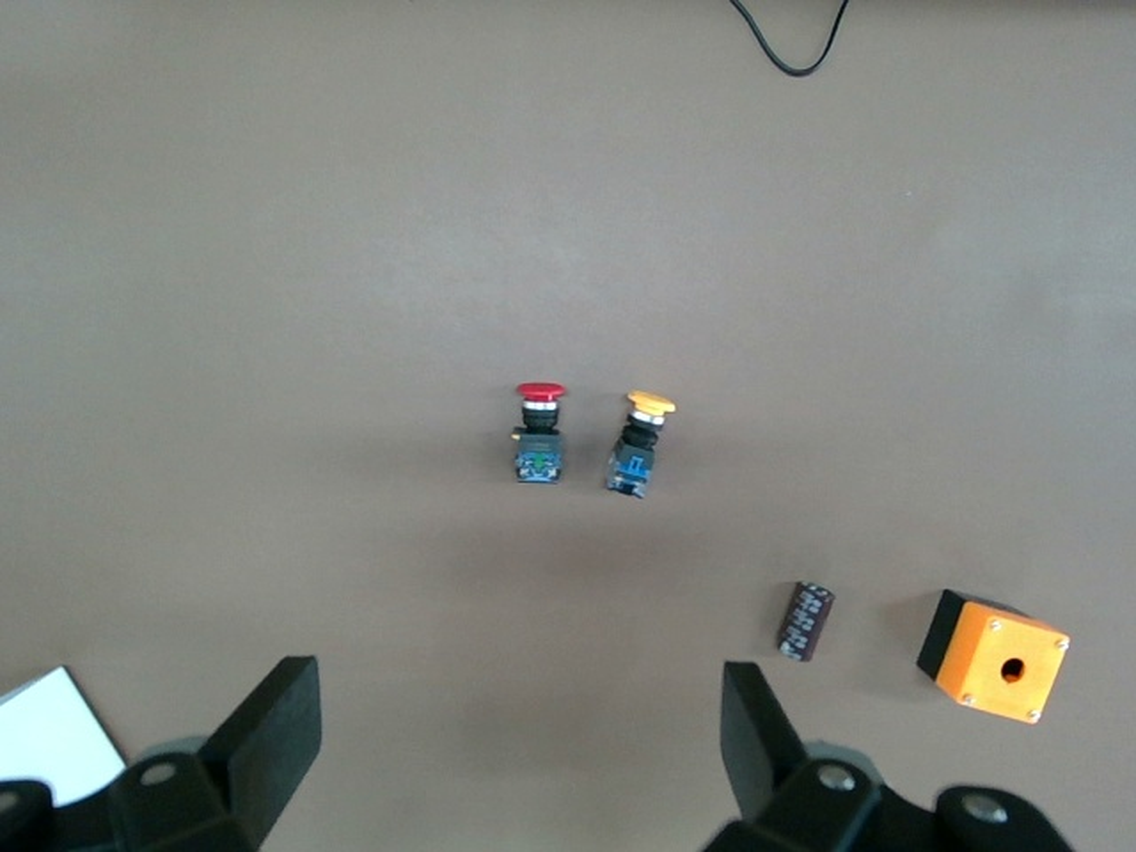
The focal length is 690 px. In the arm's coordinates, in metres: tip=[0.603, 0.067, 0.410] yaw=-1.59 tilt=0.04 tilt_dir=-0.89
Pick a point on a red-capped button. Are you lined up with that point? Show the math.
Red-capped button: pixel (538, 435)
Where the gripper would land: (540, 460)
Offset right in the picture ≈ 0.000 m
Offset up in the picture ≈ 0.020 m
Picture right, in the arm's axes = (cos(yaw), sin(yaw)) = (cos(-1.59), sin(-1.59)) = (-0.019, -1.000)
Picture up, in the arm's axes = (-sin(yaw), cos(yaw)) = (1.000, -0.019)
Move = offset right × picture right + offset up × picture up = 0.000 × (-0.019, -1.000) + 0.020 × (1.000, -0.019) = (0.020, 0.000) m
New position = tip + move = (0.603, 0.067) + (0.020, 0.000) = (0.623, 0.067) m
Distance to move = √(0.020² + 0.000²) = 0.02000 m
Lined up (within 0.02 m)? 0.02000 ≥ 0.02, so no
